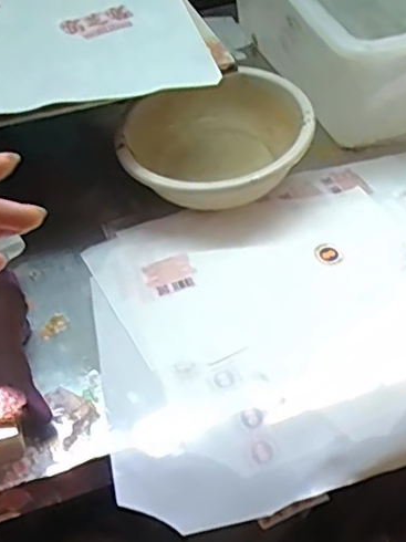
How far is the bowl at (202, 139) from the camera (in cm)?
66.8
